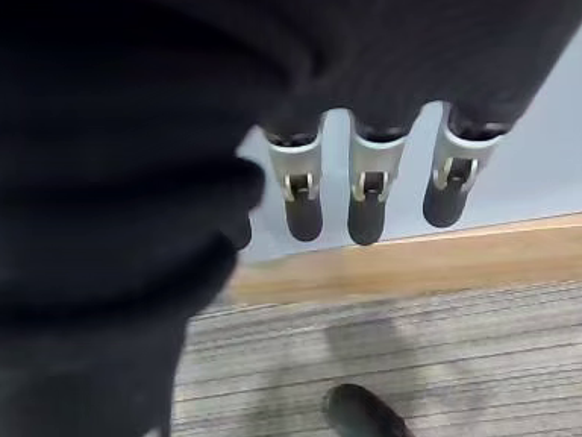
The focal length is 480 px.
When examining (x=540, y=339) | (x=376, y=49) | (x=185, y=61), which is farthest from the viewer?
(x=540, y=339)

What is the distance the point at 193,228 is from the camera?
0.240 ft

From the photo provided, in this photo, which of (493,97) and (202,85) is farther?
(493,97)

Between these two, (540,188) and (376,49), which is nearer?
(376,49)

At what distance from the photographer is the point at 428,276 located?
21.49 inches

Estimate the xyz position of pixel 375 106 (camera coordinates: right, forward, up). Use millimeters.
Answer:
(21, 125, 28)

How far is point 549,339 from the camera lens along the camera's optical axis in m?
0.568

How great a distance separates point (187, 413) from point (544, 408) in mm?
439

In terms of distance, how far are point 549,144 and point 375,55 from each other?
24.1 cm

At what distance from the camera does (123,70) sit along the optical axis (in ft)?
0.196

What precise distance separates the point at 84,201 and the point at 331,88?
7.2 centimetres

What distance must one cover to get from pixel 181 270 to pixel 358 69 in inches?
2.40

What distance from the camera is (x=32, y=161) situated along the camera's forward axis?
0.059 metres

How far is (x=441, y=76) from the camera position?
0.106m

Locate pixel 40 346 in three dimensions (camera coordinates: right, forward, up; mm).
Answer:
(-36, 66, -18)

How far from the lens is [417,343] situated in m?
0.590

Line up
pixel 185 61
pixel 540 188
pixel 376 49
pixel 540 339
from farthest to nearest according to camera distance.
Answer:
1. pixel 540 339
2. pixel 540 188
3. pixel 376 49
4. pixel 185 61

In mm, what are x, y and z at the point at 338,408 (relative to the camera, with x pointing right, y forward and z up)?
(55, 536, -223)

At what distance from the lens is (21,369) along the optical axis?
71mm

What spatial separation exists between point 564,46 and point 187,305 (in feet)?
0.301

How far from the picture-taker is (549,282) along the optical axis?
0.589m

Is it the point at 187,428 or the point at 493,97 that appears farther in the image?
the point at 187,428

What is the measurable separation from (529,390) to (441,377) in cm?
10.2
